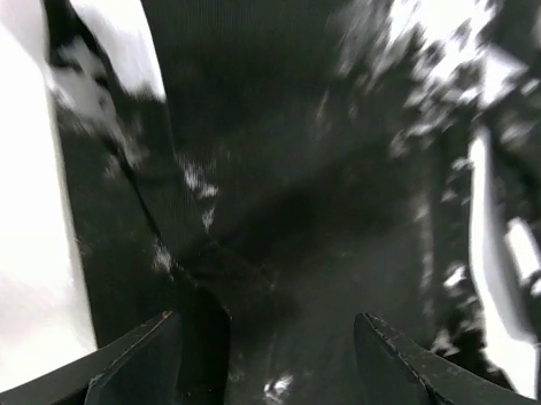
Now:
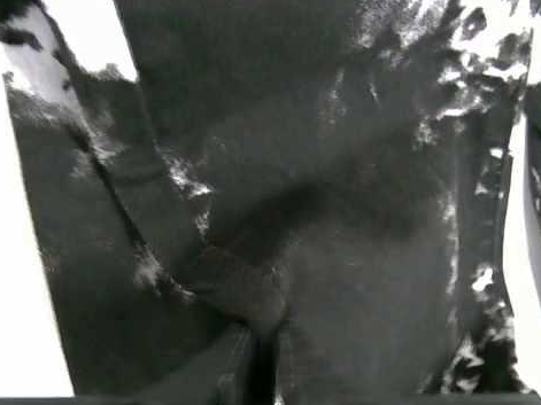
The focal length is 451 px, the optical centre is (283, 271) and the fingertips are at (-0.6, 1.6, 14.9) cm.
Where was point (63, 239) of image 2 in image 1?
[96, 229]
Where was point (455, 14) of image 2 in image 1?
[417, 48]
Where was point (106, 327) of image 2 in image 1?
[131, 303]
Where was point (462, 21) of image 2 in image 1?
[423, 53]
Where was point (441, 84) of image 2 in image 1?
[408, 105]
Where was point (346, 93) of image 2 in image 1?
[330, 112]
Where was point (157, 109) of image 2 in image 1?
[177, 122]
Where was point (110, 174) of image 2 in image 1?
[137, 176]
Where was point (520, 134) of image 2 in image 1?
[481, 149]
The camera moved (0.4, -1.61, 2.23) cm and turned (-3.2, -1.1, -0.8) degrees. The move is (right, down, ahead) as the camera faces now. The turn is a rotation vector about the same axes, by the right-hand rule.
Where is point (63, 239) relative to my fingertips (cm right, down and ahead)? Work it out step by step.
In image 1: (96, 229)
Lens distortion: small
Corrected for the turn = (96, 229) rotated by (3.2, 1.1, 0.8) degrees = (106, 201)
Parallax in x = 106 - 63 = 43 px
Pixels from centre = 106 - 283 = -177 px
Depth = (focal length · move right - pixels from centre · move ahead) / parallax = (451 · 0.4 - (-177) · 2.23) / 43 = (180.4 - (-394.71)) / 43 = 575.11 / 43 = 13.4 cm
Right of the camera = (x - centre x) · depth / focal length = (63 - 283) · 13.4 / 451 = -6.5 cm
Down from the camera = (y - centre y) · depth / focal length = (239 - 271) · 13.4 / 451 = -1.0 cm
Offset = (right, down, depth) - fingertips = (-6.5, -1.0, 13.4) - (-0.6, 1.6, 14.9) = (-5.9, -2.6, -1.5) cm
Between the fingers? no
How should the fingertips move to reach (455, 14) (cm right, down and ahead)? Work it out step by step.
In image 1: (417, 48)
Lens distortion: too large to triangulate
Depth ≈ 16.4 cm
Right of the camera ≈ 6.3 cm
Down from the camera ≈ -9.5 cm
Offset = (right, down, depth) - fingertips = (6.3, -9.5, 16.4) - (-0.6, 1.6, 14.9) = (6.9, -11.1, 1.5) cm
Between the fingers? no
